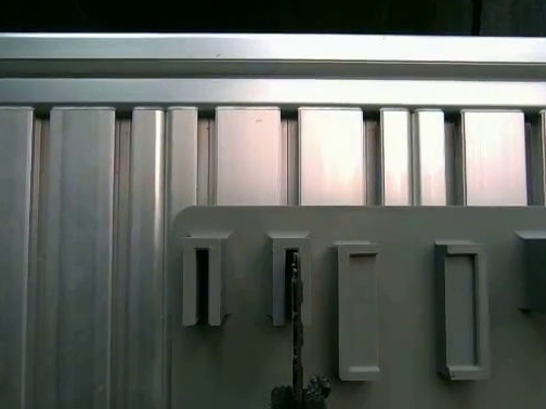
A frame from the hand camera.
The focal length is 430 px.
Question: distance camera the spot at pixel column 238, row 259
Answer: Approx. 0.19 m.

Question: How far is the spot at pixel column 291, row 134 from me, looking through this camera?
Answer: Approx. 0.21 m.

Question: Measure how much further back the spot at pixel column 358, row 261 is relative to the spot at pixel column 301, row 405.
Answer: Approx. 0.04 m.

